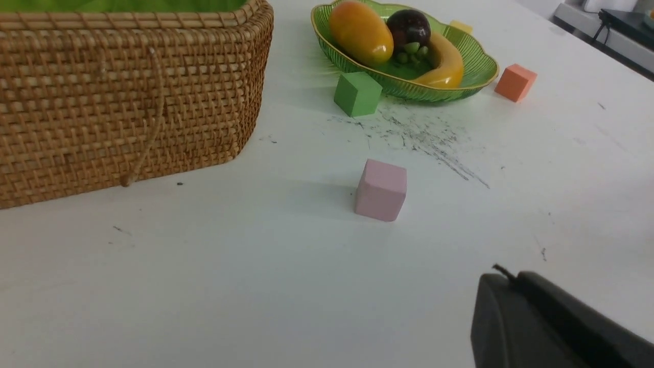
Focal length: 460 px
The distance between the lens and point column 337, row 64 is 0.54 metres.
In this image, the depth of point column 457, row 19 is roughly 0.84 metres.
Looking at point column 120, row 113 and point column 220, row 159, what sits nearer the lens is point column 120, row 113.
The actual distance between point column 457, row 19 and point column 120, row 113 is close to 0.70 metres.
Measured point to point, point column 7, row 343 and point column 381, row 194 are 0.25 metres apart.
Of point column 7, row 343 and point column 212, row 220, the one in front from the camera's view is point column 7, row 343.
By my estimate, point column 381, row 194 is 0.36 metres from the camera.
